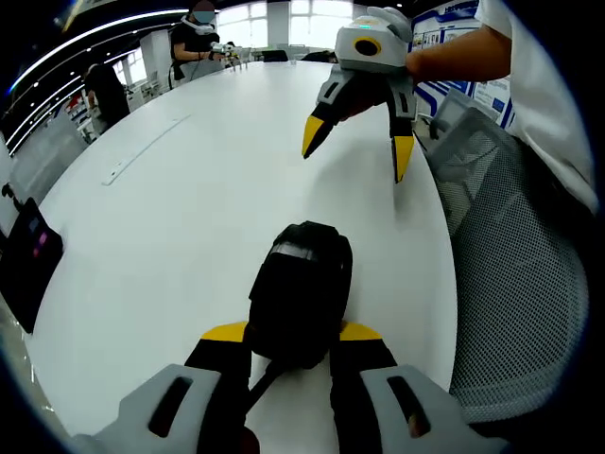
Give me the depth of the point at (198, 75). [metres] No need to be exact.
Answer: 0.96 m
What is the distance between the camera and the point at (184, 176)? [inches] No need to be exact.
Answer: 10 in
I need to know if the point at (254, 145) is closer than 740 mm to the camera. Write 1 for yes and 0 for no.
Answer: 1
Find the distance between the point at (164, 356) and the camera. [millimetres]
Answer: 121 mm
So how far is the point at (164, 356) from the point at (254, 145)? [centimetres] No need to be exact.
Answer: 32 cm
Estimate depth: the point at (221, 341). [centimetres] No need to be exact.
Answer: 8 cm
